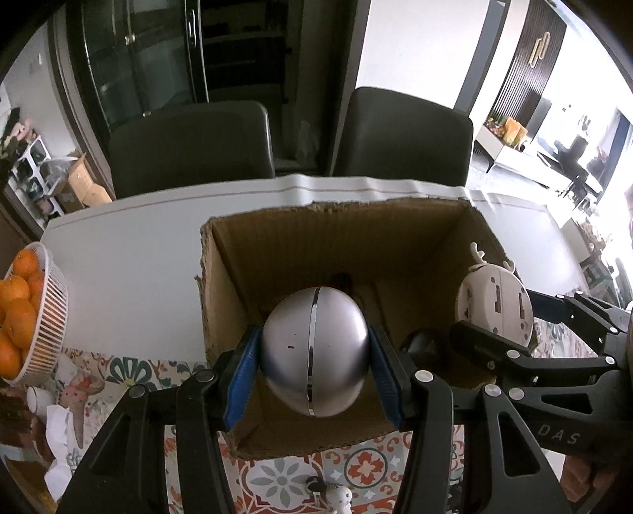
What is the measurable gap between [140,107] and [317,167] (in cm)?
120.3

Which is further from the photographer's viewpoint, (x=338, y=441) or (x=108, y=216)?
(x=108, y=216)

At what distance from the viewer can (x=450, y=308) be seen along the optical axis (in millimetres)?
245

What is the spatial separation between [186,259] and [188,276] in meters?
0.029

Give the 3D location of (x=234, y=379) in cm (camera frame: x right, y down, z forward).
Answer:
(-2.7, 3.8, 7.5)

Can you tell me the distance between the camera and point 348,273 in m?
0.255

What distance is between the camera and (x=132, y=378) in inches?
8.55

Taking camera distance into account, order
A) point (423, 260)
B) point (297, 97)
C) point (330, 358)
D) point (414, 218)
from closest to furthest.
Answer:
point (330, 358) → point (414, 218) → point (423, 260) → point (297, 97)

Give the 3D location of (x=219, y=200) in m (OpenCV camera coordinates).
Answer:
(-0.153, -0.111, 0.365)

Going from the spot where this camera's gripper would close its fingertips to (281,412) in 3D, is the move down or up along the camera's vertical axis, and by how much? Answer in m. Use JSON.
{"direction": "down", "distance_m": 0.105}

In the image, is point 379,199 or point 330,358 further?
point 379,199

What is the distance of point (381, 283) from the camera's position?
0.294 metres

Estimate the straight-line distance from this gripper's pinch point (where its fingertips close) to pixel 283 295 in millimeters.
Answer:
142

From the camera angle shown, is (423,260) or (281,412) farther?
(423,260)

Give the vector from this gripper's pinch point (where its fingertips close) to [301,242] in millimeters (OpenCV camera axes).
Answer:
(-10, -56, 60)

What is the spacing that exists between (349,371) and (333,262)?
0.475 ft

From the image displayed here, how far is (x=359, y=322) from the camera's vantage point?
10.5 cm

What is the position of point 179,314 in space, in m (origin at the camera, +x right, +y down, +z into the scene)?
(-0.169, 0.056, 0.268)

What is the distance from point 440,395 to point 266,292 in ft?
0.708

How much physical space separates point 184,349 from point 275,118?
5.831ft

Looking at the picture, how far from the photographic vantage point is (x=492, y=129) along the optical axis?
1.619 meters

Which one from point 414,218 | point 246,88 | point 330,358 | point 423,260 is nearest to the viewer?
point 330,358

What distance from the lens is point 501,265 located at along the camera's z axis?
16.6cm

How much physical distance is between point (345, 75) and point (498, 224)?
0.936 metres

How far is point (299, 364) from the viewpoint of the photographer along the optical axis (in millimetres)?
92

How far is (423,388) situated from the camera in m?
0.067

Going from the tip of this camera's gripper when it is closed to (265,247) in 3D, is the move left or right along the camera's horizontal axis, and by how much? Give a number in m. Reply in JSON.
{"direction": "left", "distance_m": 0.037}
